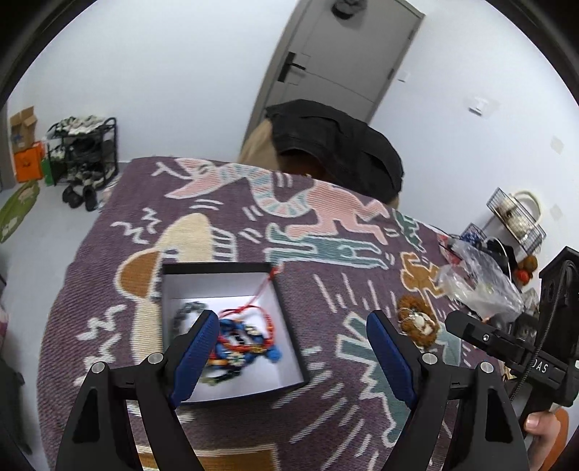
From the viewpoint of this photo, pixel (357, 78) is 120.5 centimeters away.
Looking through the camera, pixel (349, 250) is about 36.9 centimeters away.
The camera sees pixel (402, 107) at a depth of 116.1 centimeters.
